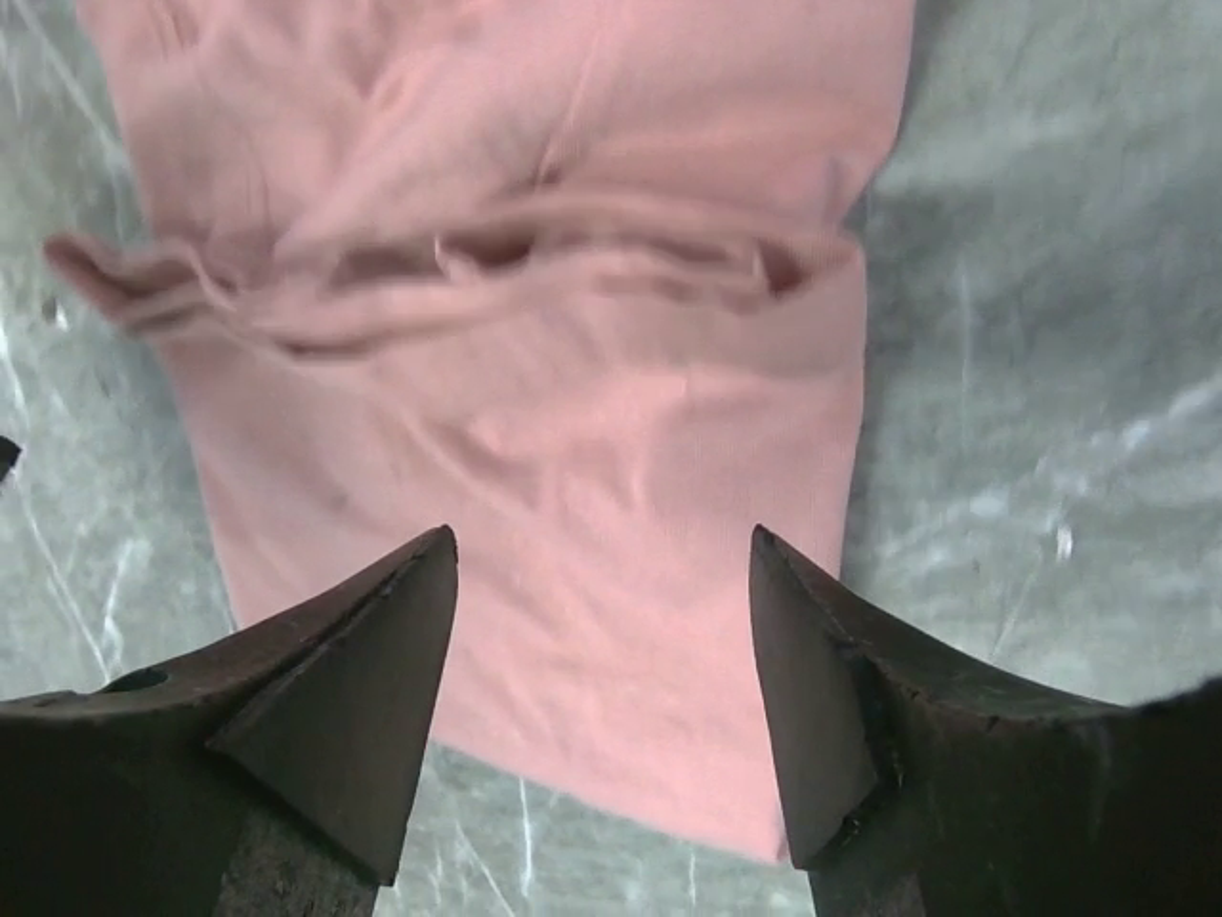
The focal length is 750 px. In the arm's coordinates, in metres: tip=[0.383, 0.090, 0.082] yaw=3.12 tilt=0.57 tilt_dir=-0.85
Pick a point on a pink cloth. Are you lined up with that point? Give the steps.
Pink cloth: pixel (503, 272)
Going straight down, the gripper lands at: (686, 446)
Offset right in the picture ≈ -0.049 m
Offset up in the picture ≈ 0.040 m
Picture right, in the arm's axes = (cos(yaw), sin(yaw)) = (cos(3.12), sin(3.12)) = (-1.000, 0.022)
Picture up, in the arm's axes = (-sin(yaw), cos(yaw)) = (-0.022, -1.000)
Move = offset right * picture right + offset up * picture up = -0.049 * (-1.000, 0.022) + 0.040 * (-0.022, -1.000) = (0.048, -0.041) m
Target = tip + move = (0.383, 0.090) + (0.048, -0.041) = (0.431, 0.049) m
Distance to move = sqrt(0.048^2 + (-0.041)^2) = 0.063 m
Lined up (within 0.02 m)? 0.063 >= 0.02, so no
